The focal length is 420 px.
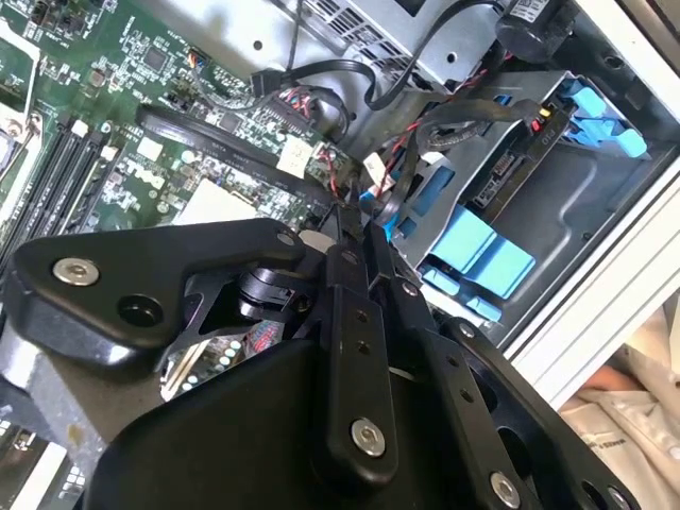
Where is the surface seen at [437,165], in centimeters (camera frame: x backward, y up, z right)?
(-24.0, 5.1, 5.6)

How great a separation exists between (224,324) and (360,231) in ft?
0.196

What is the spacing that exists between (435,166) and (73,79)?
0.232 m

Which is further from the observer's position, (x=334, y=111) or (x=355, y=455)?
(x=334, y=111)

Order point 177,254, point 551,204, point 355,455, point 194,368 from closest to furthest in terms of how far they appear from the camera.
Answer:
1. point 355,455
2. point 177,254
3. point 551,204
4. point 194,368

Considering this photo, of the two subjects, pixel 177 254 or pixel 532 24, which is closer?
pixel 177 254

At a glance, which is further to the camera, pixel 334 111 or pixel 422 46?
pixel 334 111

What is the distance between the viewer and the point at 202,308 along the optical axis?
9.5 centimetres

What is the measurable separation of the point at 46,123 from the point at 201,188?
10.3 cm

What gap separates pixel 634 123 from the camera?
7.71 inches

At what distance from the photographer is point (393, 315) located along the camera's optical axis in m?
0.113

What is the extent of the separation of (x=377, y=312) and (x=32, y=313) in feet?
0.214

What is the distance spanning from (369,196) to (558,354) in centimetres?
32.9

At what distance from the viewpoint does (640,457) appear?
570mm

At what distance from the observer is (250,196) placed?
1.019 feet

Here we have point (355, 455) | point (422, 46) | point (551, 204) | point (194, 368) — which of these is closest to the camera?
point (355, 455)

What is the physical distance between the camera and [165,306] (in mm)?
71

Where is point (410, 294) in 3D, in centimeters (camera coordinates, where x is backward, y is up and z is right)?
(-12.0, -1.2, 2.1)

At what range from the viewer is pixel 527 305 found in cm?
22.3

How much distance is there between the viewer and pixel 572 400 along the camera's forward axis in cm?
67.1

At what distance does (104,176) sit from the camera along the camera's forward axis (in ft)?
0.925

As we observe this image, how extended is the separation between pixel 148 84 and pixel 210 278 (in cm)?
23.6

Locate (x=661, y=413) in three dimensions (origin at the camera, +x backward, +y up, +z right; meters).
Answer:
(-0.619, -0.238, 0.480)
